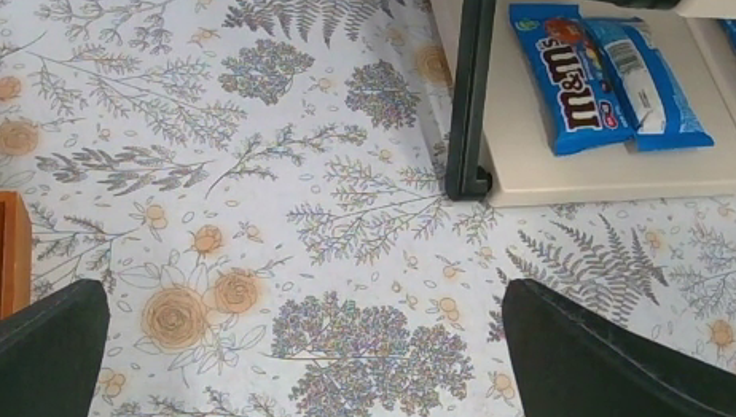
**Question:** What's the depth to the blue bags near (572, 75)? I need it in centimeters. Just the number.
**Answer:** 51.6

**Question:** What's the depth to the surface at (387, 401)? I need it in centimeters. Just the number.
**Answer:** 42.4

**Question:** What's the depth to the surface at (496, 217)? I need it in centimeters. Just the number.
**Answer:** 50.4

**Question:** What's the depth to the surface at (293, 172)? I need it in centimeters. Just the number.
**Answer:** 47.5

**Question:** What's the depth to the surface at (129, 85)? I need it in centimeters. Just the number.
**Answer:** 46.9

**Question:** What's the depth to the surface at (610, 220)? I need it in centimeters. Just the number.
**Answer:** 53.2

